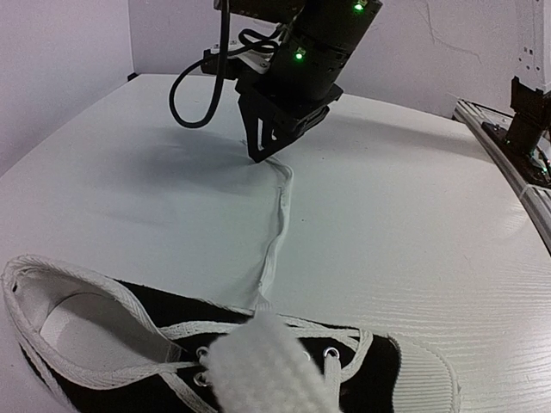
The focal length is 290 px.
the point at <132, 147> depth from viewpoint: 13in
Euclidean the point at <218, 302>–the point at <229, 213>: 3in
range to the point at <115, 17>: 19in
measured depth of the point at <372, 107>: 19in
